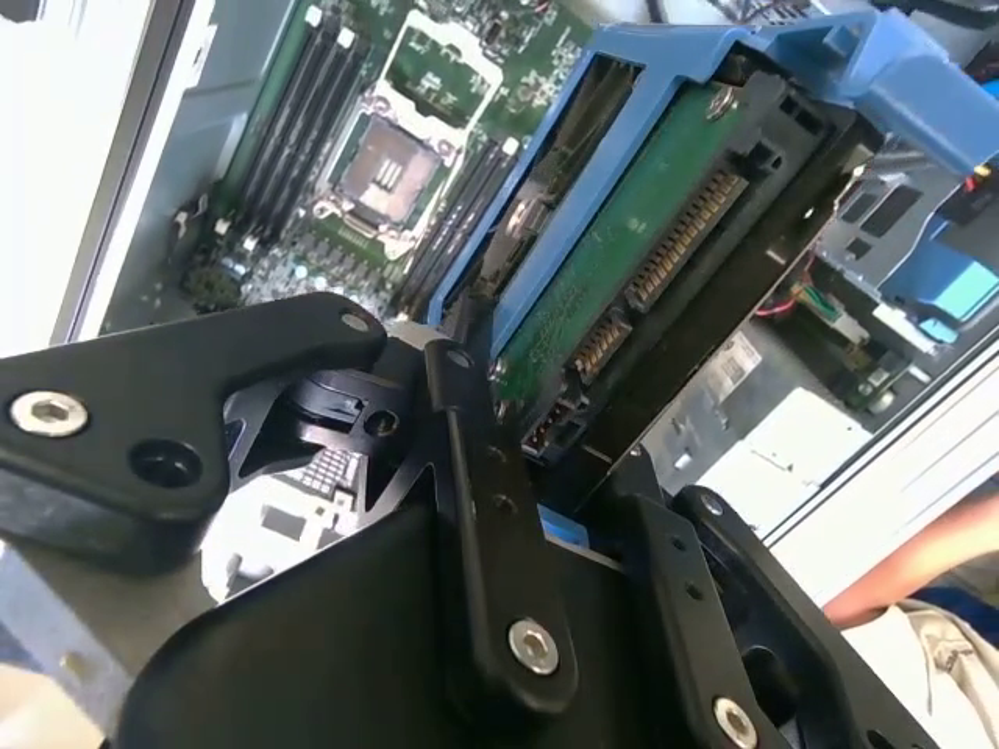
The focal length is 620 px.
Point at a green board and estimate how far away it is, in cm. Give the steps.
Location: (650, 195)
Edges: (507, 400), (705, 116)
Span in pixels = sqrt((705 - 507)^2 + (400 - 116)^2) = 346 px
Physical span ≈ 6.4 cm
Depth = focal length * physical span / span in pixels = 620 * 6.4 / 346 = 11.5 cm
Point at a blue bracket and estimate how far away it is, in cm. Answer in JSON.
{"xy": [871, 63], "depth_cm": 7.9}
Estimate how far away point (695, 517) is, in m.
0.116
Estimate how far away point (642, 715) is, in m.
0.074
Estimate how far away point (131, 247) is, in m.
0.314
